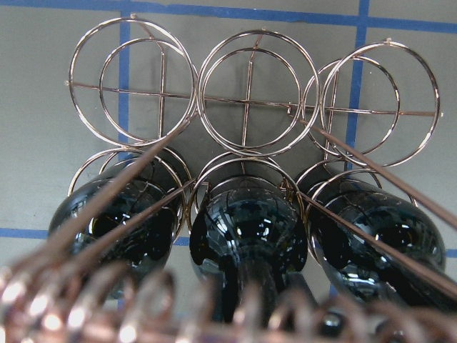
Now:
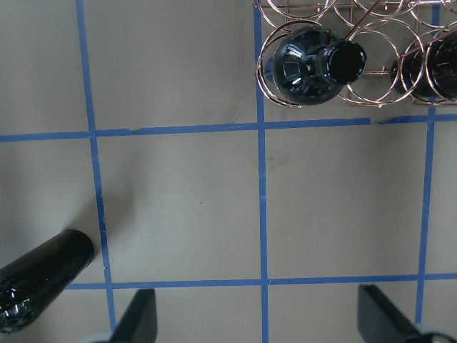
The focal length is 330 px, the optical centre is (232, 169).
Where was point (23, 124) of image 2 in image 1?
out of view
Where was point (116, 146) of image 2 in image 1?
out of view
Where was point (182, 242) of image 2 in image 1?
out of view
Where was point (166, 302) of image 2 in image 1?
out of view
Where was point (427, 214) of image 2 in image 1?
out of view
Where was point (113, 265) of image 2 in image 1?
out of view
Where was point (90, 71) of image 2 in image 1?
out of view
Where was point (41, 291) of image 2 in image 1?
out of view
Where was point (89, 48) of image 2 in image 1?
out of view
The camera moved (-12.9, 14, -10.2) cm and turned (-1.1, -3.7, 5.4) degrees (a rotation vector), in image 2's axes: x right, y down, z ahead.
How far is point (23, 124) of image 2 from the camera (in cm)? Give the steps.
In image 1: out of view, so can't triangulate
Depth ~ 48.0 cm
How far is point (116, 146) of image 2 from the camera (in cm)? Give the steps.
In image 1: out of view, so can't triangulate
Depth ~ 48.1 cm
